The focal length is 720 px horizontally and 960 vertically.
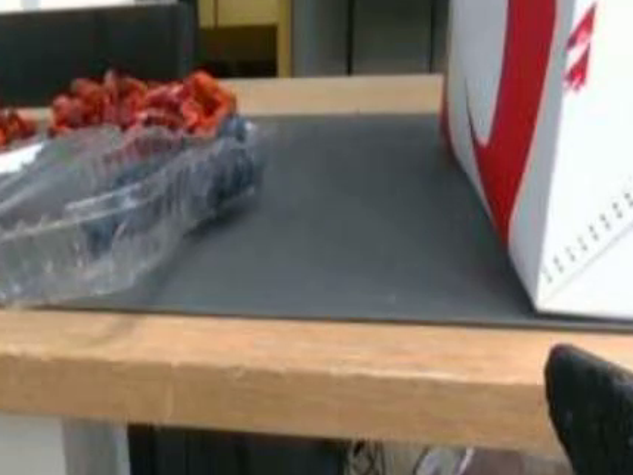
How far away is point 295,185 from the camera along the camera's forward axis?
476mm

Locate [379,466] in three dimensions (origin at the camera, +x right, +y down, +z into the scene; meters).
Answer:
(0.141, 0.400, 1.663)

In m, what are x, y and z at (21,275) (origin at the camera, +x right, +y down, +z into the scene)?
(-0.127, 0.012, 0.292)

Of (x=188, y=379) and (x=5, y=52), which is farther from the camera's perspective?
(x=5, y=52)

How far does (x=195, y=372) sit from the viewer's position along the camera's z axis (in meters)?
0.27

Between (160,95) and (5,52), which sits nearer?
(160,95)

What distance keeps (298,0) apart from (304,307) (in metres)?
2.69

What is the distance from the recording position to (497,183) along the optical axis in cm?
35.5

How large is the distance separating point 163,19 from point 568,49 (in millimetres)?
540

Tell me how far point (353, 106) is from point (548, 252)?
430 millimetres

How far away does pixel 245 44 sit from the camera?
8.889 feet

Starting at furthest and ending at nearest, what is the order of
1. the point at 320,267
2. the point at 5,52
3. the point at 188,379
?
the point at 5,52 > the point at 320,267 > the point at 188,379

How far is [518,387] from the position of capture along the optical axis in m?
0.27

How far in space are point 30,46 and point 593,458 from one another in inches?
29.17

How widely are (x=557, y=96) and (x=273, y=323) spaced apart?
125 mm

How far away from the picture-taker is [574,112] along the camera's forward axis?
0.29 metres

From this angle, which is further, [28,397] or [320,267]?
[320,267]

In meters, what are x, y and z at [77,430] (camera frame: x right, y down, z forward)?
(-0.395, 0.241, 1.124)

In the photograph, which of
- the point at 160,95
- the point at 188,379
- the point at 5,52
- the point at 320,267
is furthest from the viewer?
the point at 5,52

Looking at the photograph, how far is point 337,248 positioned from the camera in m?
0.38

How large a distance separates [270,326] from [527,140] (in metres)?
0.12

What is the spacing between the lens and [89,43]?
2.446ft

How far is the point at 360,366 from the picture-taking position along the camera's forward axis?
275 mm
